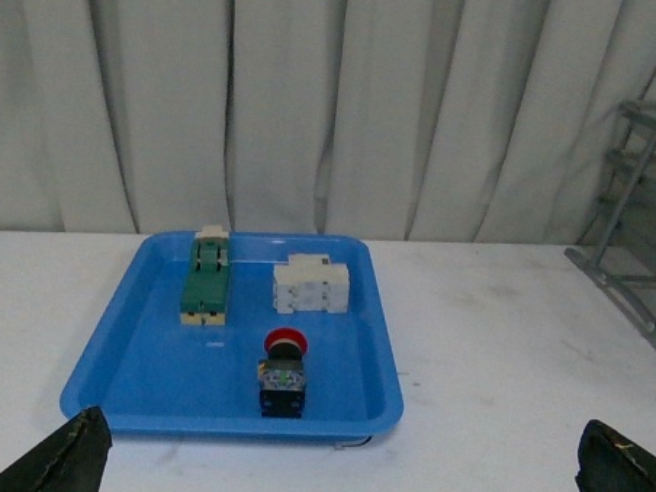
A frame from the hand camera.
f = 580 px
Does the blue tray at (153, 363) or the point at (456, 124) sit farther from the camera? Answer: the point at (456, 124)
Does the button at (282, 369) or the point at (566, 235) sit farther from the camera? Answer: the point at (566, 235)
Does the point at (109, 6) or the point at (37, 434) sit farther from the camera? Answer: the point at (109, 6)
